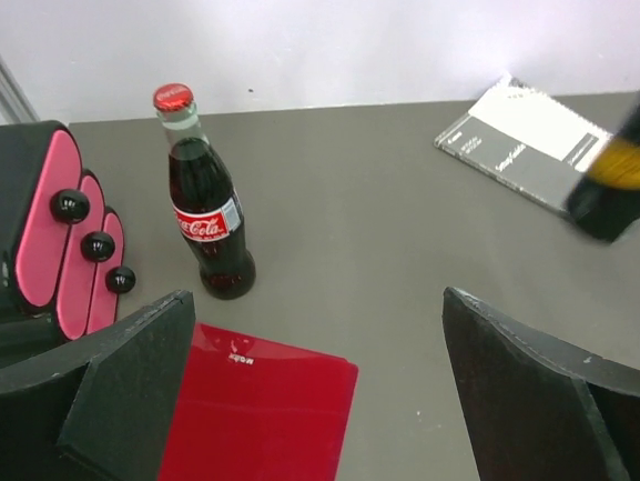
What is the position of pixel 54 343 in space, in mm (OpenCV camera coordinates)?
(-215, 84, 345)

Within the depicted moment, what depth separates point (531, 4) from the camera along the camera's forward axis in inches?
23.32

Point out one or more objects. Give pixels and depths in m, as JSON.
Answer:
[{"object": "cola bottle", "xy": [206, 213], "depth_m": 0.366}]

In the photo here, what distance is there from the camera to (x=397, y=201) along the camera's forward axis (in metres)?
0.566

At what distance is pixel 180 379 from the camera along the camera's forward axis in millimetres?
135

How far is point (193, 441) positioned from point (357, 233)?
0.289 meters

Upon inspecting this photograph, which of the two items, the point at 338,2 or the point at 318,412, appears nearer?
the point at 318,412

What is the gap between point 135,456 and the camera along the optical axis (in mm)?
102

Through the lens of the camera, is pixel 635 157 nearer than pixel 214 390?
Yes

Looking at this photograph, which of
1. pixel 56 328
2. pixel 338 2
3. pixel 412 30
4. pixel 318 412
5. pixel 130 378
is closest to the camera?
pixel 130 378

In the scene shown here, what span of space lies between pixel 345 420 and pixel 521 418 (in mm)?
337

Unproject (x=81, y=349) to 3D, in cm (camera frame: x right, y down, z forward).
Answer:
(-5.1, 2.3, 9.2)

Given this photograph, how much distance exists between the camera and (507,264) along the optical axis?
507 mm

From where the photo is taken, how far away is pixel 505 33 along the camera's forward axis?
0.620m

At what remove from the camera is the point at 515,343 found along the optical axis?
0.094 m

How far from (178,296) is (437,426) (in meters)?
0.340

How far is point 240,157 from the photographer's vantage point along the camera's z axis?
0.619 meters

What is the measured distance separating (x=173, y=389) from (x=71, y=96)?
0.658 metres
